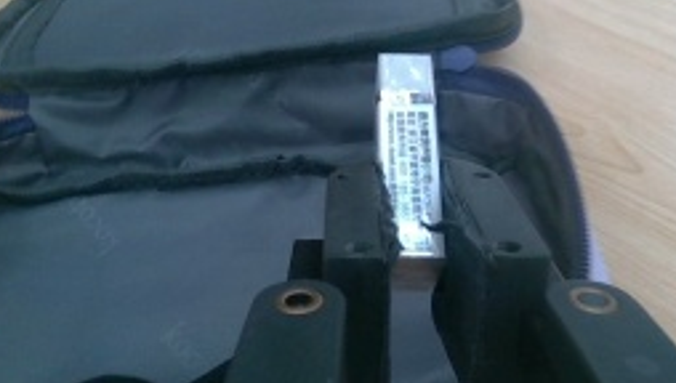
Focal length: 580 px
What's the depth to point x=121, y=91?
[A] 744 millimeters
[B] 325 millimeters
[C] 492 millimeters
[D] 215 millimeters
[D] 215 millimeters
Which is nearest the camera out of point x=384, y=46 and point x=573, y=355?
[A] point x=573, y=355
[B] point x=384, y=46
[A] point x=573, y=355
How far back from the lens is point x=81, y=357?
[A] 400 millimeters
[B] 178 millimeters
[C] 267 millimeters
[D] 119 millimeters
[B] 178 millimeters
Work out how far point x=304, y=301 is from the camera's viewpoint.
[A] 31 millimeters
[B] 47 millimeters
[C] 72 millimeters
[C] 72 millimeters
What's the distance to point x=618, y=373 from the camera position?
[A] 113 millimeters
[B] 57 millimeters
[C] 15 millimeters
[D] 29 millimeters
[B] 57 millimeters
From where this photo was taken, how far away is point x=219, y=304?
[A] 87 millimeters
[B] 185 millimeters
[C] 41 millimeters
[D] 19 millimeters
[B] 185 millimeters
